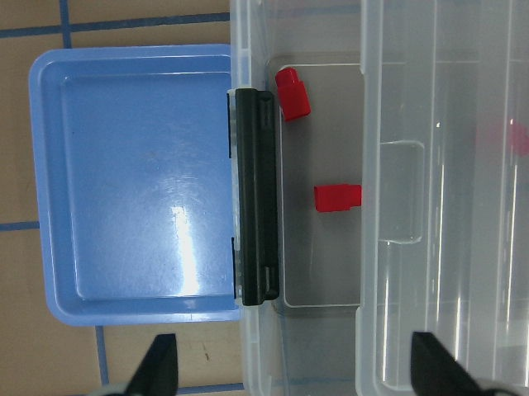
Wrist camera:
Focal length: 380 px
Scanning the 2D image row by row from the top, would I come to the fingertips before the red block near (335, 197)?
No.

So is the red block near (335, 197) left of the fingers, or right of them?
For the red block near (335, 197), it's right.

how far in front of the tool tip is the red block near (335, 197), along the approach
I'd say 29.1 cm.

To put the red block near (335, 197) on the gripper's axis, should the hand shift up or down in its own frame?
Move up.

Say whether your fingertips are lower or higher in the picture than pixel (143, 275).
In the picture, the fingertips appear lower than pixel (143, 275).

